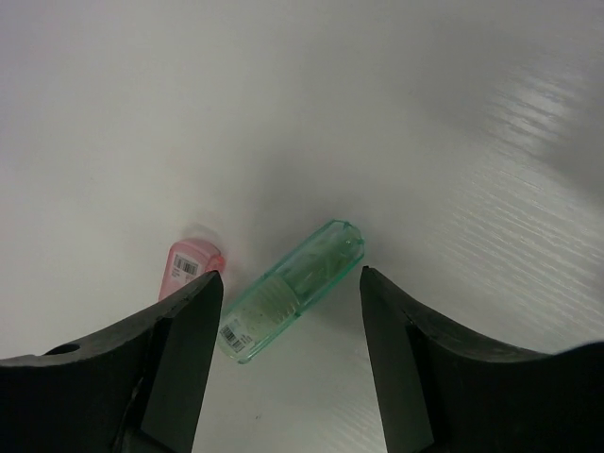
<question>How much further from the camera does the spot at pixel (102, 177) appear to be than the spot at pixel (501, 348)?
A. 55.8 centimetres
B. 12.9 centimetres
C. 6.2 centimetres
D. 26.8 centimetres</question>
<answer>B.</answer>
<question>How much further from the camera does the spot at pixel (116, 67) appear to be than the spot at pixel (442, 401)?
A. 12.6 centimetres
B. 59.9 centimetres
C. 130.9 centimetres
D. 27.4 centimetres</question>
<answer>A.</answer>
<question>How much further from the camera does the spot at pixel (208, 171) appear to be than the spot at pixel (511, 322)?
A. 1.9 centimetres
B. 7.3 centimetres
C. 3.7 centimetres</question>
<answer>C.</answer>
<question>how far apart the spot at pixel (501, 348) and the spot at pixel (442, 401)
Measure in cm.</question>
<answer>1.8 centimetres.</answer>
